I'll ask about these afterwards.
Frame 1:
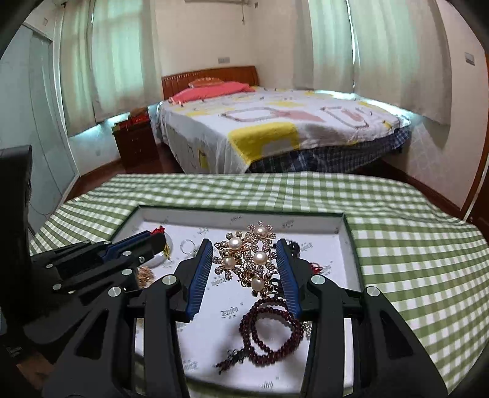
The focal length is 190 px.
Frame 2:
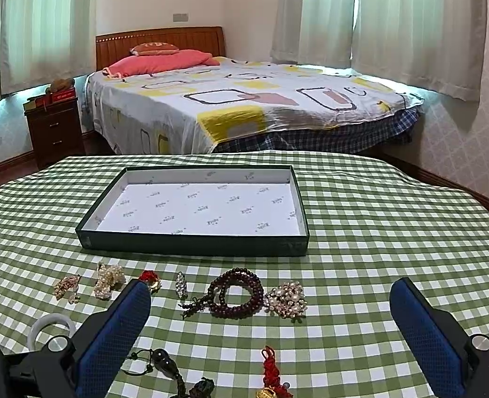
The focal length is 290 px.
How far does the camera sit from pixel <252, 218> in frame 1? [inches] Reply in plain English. That's 10.2 inches.
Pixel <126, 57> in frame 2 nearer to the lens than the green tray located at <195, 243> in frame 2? Nope.
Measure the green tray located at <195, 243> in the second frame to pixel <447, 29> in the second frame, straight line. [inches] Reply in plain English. Around 67.6 inches, point to point.
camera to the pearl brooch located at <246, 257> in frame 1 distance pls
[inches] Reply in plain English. Roughly 4.9 inches.
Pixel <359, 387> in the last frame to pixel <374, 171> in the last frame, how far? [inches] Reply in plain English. My estimate is 21.2 inches.
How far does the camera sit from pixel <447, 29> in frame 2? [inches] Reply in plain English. Pixel <447, 29> in frame 2 sits about 43.8 inches away.
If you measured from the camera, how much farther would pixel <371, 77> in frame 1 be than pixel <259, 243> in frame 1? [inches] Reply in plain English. About 34.9 inches.
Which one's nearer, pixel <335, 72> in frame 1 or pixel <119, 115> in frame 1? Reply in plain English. Pixel <335, 72> in frame 1.
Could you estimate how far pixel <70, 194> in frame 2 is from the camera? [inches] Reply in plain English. Close to 21.0 inches.
